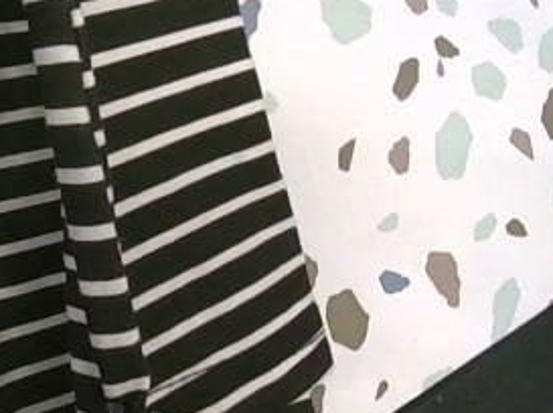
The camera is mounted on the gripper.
Operator: Identify whichever of the point at (197, 29) and the point at (92, 335) lies farther from the camera. Use a full sentence.
Robot: Comparing the point at (92, 335) and the point at (197, 29), the more distant object is the point at (197, 29).
Operator: Straight-line distance, the point at (223, 320) to the point at (92, 335)? In cm, please. Use a full sentence.
Robot: As the crow flies, the point at (223, 320) to the point at (92, 335) is 4.1 cm.
Operator: What's the depth of the point at (513, 75) in this frame? In cm, please. Use a full sentence.
Robot: Looking through the camera, the point at (513, 75) is about 27.5 cm away.
Operator: Okay, the point at (223, 320) versus the point at (446, 312): which one's closer to the camera? Use a full sentence.
Robot: Of the point at (223, 320) and the point at (446, 312), nearest the camera position is the point at (223, 320).
Operator: Taking 50 cm as the threshold, is the point at (312, 73) beyond it from the camera? Yes or no?
Robot: No.
Operator: How far from the camera would you say the point at (408, 9) is? In cm, please. Use a full sentence.
Robot: In this image, the depth of the point at (408, 9) is roughly 24.9 cm.
